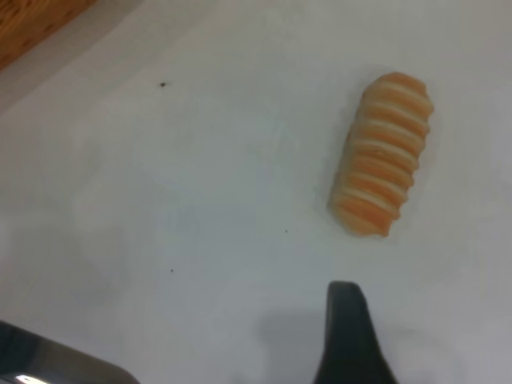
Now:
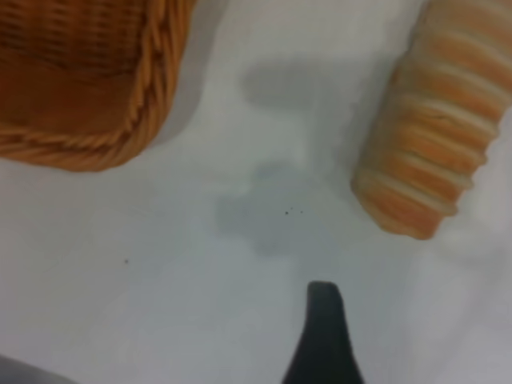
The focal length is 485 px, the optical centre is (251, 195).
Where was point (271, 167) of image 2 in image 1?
[273, 199]
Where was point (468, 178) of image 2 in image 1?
[404, 193]
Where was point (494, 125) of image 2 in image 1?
[414, 158]
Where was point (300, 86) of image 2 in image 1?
[289, 148]
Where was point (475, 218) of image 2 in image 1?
[420, 233]
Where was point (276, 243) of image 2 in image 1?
[278, 253]
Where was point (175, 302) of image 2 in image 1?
[204, 300]
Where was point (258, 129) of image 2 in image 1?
[262, 175]
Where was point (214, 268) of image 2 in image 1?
[233, 273]
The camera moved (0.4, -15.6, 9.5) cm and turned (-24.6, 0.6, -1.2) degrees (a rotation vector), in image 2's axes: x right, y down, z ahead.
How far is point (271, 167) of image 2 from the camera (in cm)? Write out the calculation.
Match in image 1: (273, 199)
Lens distortion: small
With the camera's turn undone = (273, 199) rotated by (24.6, -0.6, 1.2) degrees = (272, -22)
Parallax in y = -22 - 167 = -189 px
Pixels from centre = -22 - 195 = -217 px
Depth = (focal length * move down - pixels from centre * move ahead) / parallax = (485 * (-15.6) - (-217) * 9.5) / (-189) = (-7566 - (-2061.5)) / (-189) = -5504.5 / (-189) = 29.1 cm
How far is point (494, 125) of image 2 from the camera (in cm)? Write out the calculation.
Match in image 1: (414, 158)
Lens distortion: small
With the camera's turn undone = (414, 158) rotated by (24.6, -0.6, 1.2) degrees = (433, -69)
Parallax in y = -69 - 125 = -194 px
Pixels from centre = -69 - 195 = -264 px
Depth = (focal length * move down - pixels from centre * move ahead) / parallax = (485 * (-15.6) - (-264) * 9.5) / (-194) = (-7566 - (-2508)) / (-194) = -5058 / (-194) = 26.1 cm
